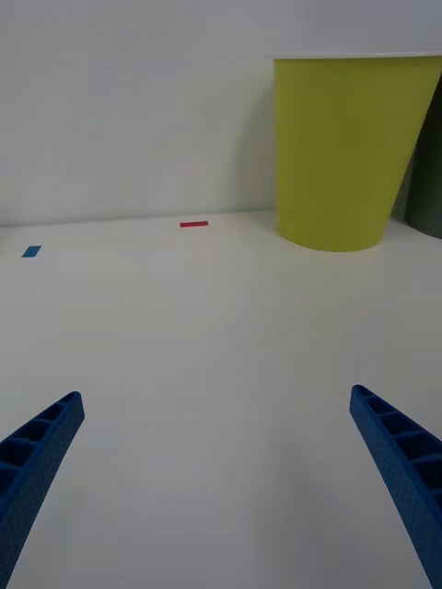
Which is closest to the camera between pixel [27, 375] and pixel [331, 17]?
Pixel [27, 375]
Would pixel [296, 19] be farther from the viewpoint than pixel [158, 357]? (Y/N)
Y
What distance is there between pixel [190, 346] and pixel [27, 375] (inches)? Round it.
6 inches
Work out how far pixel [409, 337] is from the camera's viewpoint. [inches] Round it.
14 inches
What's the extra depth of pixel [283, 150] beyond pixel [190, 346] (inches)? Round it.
5 inches
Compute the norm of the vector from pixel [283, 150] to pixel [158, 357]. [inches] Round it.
12 inches
